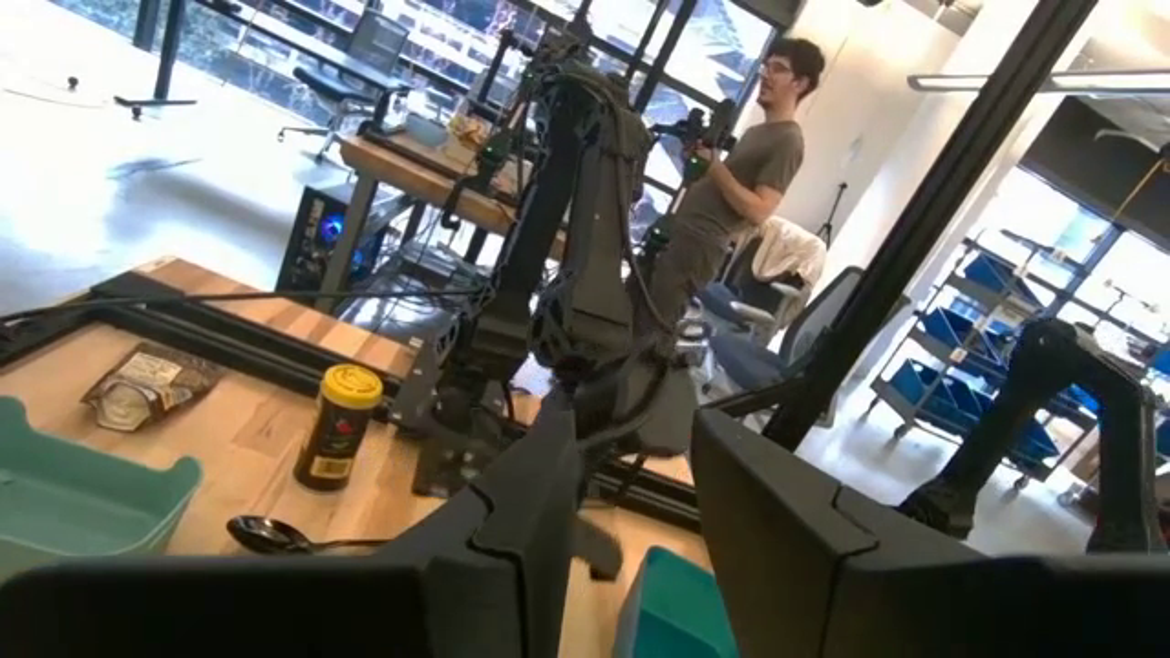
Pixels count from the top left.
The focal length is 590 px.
**Sweeping your eyes left to right across the picture, which one do you see second, the yellow-lidded jar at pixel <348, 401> or the brown packet at pixel <159, 377>?**
The yellow-lidded jar.

**If this photo were flipped vertically, which side of the yellow-lidded jar would the brown packet at pixel <159, 377> appear on, left or right?**
Left.

